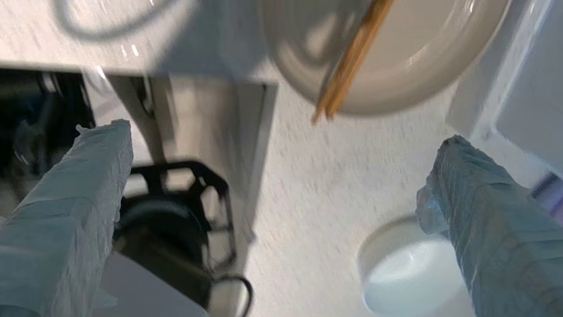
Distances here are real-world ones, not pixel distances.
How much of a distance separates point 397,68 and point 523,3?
0.103 meters

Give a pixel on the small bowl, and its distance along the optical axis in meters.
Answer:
[402, 275], 0.508 meters

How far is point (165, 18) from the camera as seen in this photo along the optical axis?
33.1 cm

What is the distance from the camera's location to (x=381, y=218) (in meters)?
0.479

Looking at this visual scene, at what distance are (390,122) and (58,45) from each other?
296 mm

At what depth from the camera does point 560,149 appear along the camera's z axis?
1.103ft

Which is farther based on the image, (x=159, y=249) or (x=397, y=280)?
(x=397, y=280)

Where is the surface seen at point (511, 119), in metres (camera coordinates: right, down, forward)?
(0.191, -0.032, 0.381)

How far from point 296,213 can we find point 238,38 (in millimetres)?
188

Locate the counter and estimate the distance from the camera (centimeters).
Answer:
[321, 208], 45.5 centimeters

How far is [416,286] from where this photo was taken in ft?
1.698

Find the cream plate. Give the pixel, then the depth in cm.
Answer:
(436, 26), 37.6 cm

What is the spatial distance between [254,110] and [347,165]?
0.111m

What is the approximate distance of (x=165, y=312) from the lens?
0.872ft

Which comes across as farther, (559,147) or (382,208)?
(382,208)

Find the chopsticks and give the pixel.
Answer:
(368, 32)

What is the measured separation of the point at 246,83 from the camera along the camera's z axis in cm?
38.0

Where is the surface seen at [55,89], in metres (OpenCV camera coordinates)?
(-0.192, -0.059, 0.355)

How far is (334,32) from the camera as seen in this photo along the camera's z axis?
357 millimetres

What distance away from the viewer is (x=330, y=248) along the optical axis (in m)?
0.480
